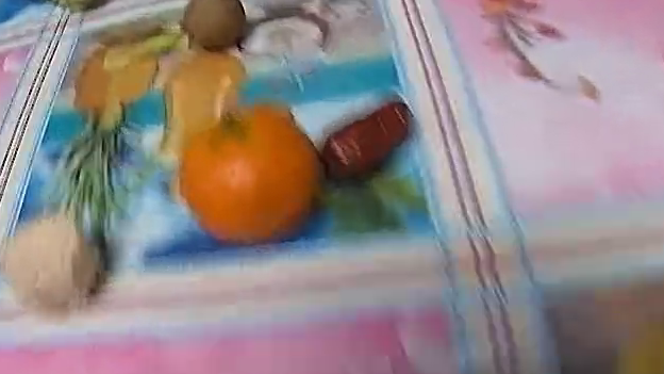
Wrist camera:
Q: With the camera held level facing north, which way from centre lies the small brown kiwi-like fruit seen at 217,25, west or east?
A. west
B. east
A: A. west
Q: A crop window starts centred on the image; to move it farther from the small brown kiwi-like fruit seen at 217,25, should it slide left or right?
A. left
B. right
A: B. right
